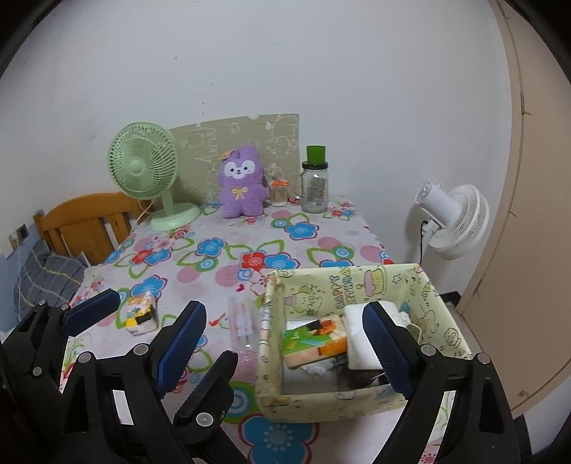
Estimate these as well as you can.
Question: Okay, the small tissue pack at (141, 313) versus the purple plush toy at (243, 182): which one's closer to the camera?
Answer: the small tissue pack

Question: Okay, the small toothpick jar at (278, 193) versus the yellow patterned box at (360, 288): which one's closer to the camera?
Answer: the yellow patterned box

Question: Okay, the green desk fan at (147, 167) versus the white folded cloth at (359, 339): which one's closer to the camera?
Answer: the white folded cloth

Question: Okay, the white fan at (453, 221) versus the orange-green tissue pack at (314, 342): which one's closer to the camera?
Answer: the orange-green tissue pack

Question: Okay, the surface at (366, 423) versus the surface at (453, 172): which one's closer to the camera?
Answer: the surface at (366, 423)

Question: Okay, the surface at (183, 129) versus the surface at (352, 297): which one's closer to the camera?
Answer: the surface at (352, 297)

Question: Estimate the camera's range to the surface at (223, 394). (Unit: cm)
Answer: roughly 8.3 centimetres

